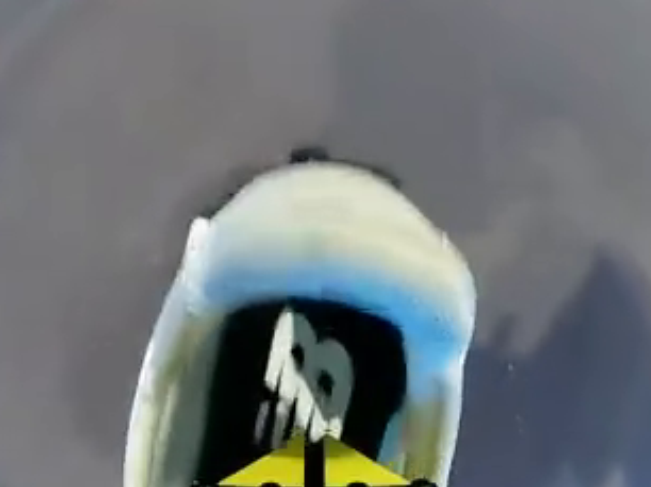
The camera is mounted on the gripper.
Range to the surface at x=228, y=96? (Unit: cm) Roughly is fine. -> 17
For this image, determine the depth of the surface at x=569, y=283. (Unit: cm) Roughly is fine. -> 19
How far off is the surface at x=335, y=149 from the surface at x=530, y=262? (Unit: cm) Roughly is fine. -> 10
